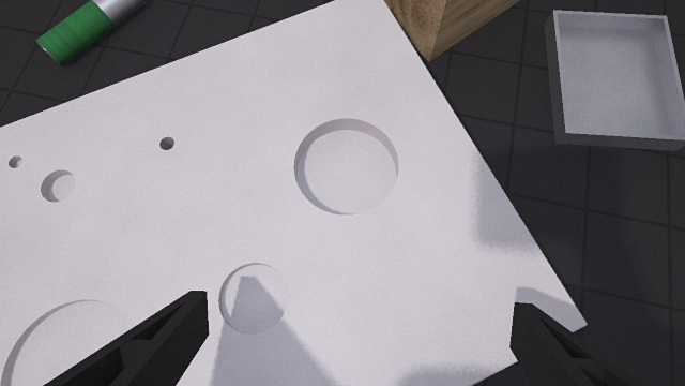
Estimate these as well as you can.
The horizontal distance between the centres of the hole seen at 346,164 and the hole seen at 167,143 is 6.3 centimeters.
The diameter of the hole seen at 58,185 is 1.2 centimeters.
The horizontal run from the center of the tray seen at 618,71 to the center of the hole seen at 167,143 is 18.8 centimeters.
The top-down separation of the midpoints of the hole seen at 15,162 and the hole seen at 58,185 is 1.9 centimeters.
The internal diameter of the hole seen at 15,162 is 0.5 centimeters.
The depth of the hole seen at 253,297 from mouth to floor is 0.4 centimeters.
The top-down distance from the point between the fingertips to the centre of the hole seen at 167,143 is 8.9 centimeters.
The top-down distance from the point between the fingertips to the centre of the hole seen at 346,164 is 5.2 centimeters.
